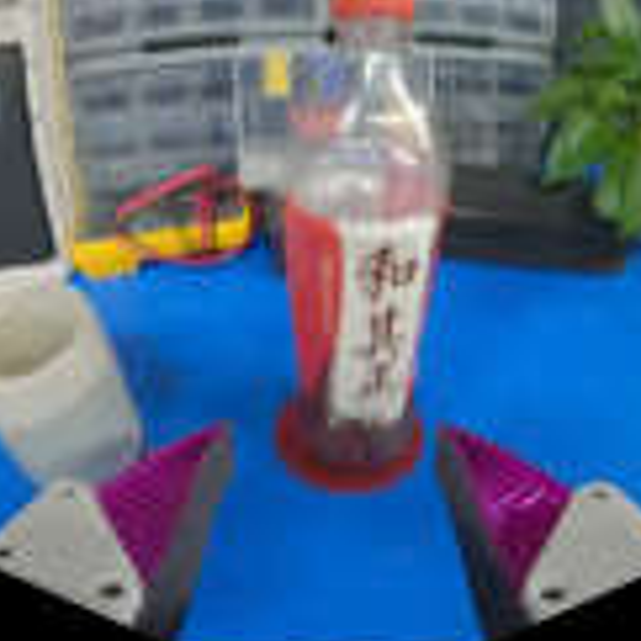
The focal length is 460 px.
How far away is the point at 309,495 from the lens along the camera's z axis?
0.239m

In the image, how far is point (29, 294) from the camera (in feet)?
0.652

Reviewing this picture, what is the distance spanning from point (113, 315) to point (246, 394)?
14.6 cm

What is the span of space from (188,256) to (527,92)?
1.441ft

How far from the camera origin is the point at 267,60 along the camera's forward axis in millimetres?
368

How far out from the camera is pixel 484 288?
395 mm

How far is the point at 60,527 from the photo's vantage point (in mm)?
83

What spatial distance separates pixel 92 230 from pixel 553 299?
1.419ft

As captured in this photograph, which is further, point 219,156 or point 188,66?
point 219,156

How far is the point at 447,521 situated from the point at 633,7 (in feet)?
1.506

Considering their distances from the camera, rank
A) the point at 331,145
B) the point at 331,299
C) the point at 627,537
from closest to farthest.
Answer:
the point at 627,537, the point at 331,145, the point at 331,299

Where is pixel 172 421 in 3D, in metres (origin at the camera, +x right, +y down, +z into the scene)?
(-0.093, 0.066, 0.277)

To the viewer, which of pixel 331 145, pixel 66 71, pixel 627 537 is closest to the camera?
pixel 627 537

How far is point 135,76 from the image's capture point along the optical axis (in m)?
0.384

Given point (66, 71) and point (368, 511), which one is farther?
point (66, 71)

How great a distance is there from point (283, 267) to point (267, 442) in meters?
0.175

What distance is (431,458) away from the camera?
257 millimetres

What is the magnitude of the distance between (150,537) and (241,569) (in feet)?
0.444

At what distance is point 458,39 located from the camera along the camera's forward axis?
0.425 m

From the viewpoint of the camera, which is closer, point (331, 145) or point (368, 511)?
point (331, 145)

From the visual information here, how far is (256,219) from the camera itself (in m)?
0.444

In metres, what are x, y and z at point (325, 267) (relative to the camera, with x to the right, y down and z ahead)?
(0.002, -0.018, 0.162)

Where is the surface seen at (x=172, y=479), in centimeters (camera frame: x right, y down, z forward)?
(-4.0, 4.4, 11.6)
